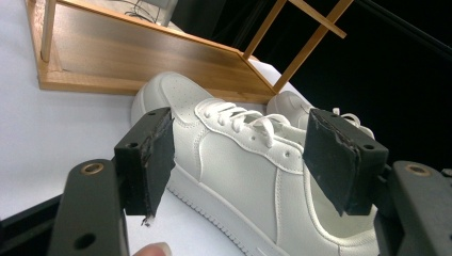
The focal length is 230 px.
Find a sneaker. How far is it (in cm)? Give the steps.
Pixel: (242, 179)
Edge pixels: (214, 224), (295, 128)
Span in pixels = √((295 - 214)² + (224 - 128)²) = 126 px
Physical span ≈ 11.7 cm
Distance from the camera = focal length × physical span / span in pixels = 230 × 11.7 / 126 = 21.4 cm
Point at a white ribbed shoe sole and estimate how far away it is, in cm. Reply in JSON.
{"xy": [190, 190], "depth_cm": 21.1}
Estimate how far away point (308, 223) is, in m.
0.176
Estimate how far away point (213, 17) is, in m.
1.880
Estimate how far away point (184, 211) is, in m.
0.213
